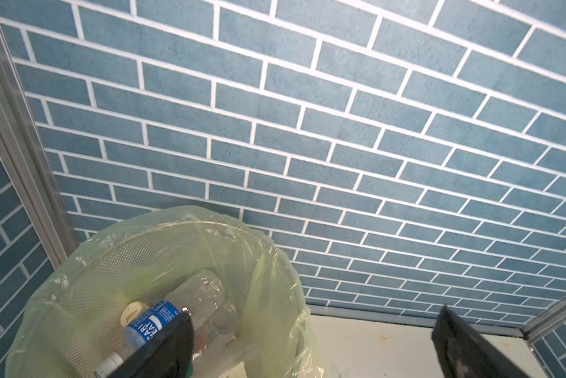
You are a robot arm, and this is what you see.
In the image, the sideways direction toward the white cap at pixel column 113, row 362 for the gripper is left.
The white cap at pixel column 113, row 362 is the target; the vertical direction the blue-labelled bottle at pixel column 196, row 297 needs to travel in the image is down.
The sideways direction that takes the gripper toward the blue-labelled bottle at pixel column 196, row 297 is left.
